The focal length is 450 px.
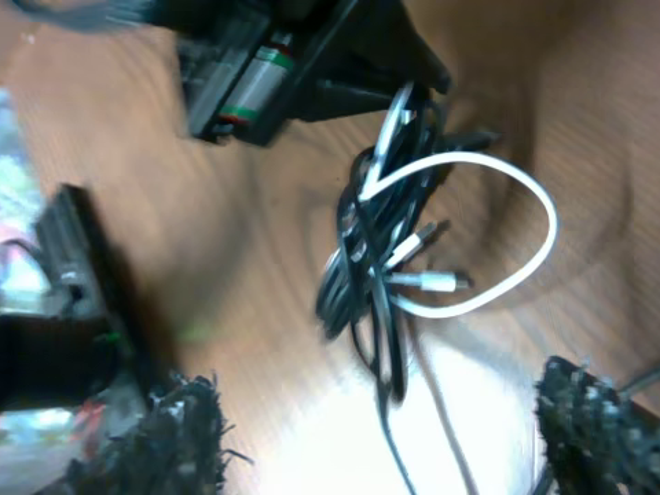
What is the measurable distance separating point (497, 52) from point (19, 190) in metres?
0.858

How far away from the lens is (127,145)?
17.66 inches

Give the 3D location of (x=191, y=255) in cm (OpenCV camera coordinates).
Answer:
(-10.6, 0.6, 35.5)

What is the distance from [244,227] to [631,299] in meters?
0.245

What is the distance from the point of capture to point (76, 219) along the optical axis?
0.427m

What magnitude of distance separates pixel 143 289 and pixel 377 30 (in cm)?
30.8

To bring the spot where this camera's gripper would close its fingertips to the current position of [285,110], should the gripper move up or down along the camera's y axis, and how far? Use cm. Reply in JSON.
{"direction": "up", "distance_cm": 7.9}

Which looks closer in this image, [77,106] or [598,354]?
[598,354]

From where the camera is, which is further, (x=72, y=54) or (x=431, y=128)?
(x=72, y=54)

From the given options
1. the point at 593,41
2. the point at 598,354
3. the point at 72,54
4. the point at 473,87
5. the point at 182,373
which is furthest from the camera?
the point at 72,54

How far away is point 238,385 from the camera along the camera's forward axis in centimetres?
29.7

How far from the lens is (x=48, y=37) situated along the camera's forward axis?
0.630 m

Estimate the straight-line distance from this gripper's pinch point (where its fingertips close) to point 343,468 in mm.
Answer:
170

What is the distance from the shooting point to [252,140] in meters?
0.156

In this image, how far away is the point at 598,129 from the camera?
206 mm

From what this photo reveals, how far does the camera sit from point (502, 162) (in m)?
0.224

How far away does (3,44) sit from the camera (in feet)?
2.185

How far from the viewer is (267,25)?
12.6 centimetres

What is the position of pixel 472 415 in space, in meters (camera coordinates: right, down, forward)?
(0.069, 0.081, 0.210)

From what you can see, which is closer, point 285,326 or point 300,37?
point 300,37

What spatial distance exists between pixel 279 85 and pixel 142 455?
0.357 ft

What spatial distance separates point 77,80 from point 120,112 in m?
0.128

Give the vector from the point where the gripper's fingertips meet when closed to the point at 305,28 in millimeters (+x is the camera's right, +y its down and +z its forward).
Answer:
(-15, -100, 39)

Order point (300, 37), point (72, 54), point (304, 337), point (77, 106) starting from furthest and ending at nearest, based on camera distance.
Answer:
1. point (72, 54)
2. point (77, 106)
3. point (304, 337)
4. point (300, 37)

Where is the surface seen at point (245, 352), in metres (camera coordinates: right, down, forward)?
(-0.055, 0.069, 0.300)

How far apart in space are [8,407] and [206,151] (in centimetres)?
21.7

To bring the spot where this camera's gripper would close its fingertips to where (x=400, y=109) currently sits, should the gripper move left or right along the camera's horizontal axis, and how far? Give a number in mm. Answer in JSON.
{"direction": "right", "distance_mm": 21}
